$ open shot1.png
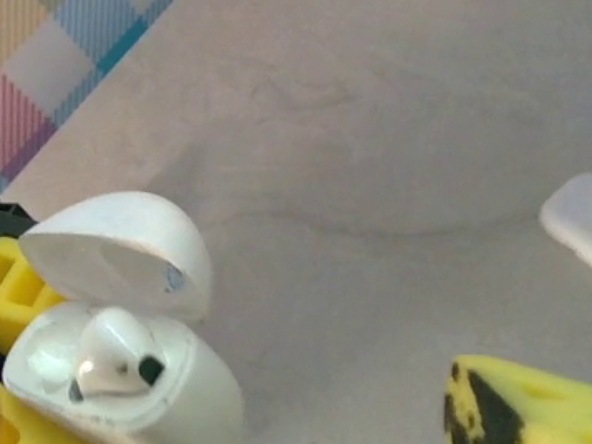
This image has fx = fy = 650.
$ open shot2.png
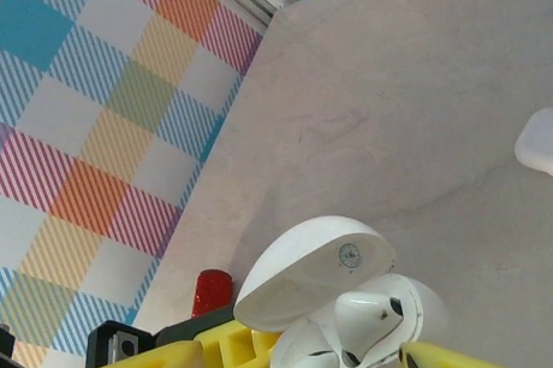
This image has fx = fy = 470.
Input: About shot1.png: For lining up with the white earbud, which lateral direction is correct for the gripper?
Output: left
